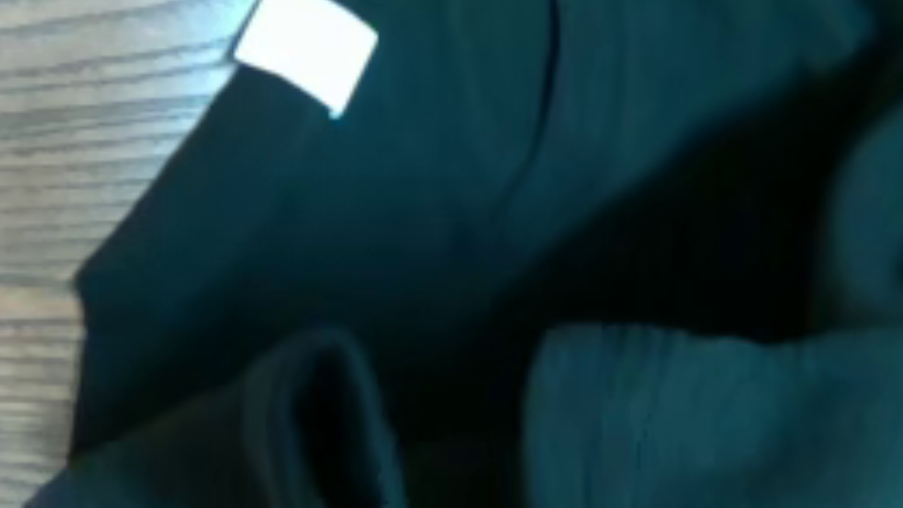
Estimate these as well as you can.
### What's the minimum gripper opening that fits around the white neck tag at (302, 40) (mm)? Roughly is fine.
34 millimeters

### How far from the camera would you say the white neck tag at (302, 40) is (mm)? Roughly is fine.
318 millimeters

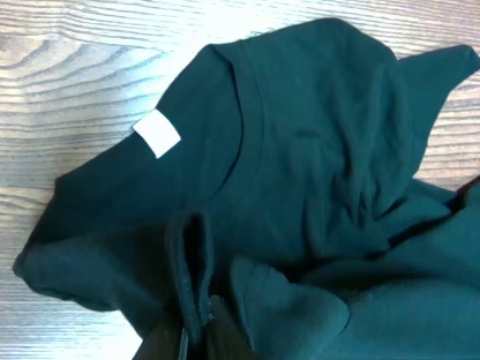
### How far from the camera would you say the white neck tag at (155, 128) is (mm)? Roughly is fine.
317 millimeters

